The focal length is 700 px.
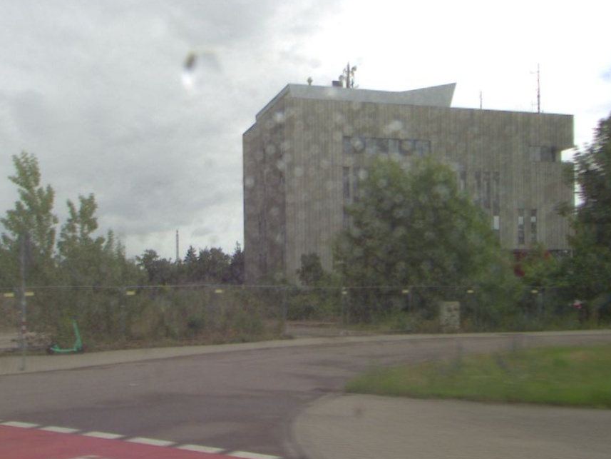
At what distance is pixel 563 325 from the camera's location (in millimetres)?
34491

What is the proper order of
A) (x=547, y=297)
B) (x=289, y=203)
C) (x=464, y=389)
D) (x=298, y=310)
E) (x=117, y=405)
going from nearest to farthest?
(x=117, y=405) < (x=464, y=389) < (x=547, y=297) < (x=298, y=310) < (x=289, y=203)

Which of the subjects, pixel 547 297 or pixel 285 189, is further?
pixel 285 189

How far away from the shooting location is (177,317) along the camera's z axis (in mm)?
26151

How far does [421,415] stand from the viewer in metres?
9.60

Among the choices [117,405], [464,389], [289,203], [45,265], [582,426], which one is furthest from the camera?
[289,203]

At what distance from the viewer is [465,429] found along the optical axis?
843 centimetres

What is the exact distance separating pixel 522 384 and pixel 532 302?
27344 millimetres

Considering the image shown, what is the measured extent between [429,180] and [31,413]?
29.1 meters

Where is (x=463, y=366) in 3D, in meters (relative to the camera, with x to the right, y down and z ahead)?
(3.27, 2.77, 15.03)

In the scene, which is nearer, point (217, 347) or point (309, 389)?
point (309, 389)

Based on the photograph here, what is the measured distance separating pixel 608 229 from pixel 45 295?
669 inches

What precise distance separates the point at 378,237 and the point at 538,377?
22185 mm

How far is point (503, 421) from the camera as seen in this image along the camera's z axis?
9.05 metres

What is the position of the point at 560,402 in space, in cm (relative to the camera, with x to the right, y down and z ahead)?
(365, 242, 1047)

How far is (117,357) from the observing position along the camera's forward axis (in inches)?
757

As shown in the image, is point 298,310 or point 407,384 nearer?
point 407,384

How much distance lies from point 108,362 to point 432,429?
11.9 meters

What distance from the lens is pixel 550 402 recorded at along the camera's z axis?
1060cm

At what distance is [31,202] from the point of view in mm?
22836

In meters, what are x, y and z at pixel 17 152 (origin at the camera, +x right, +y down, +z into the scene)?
(-9.53, -2.48, 22.50)

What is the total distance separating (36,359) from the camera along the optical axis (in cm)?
1852

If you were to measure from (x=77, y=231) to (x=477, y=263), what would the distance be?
18.1 m
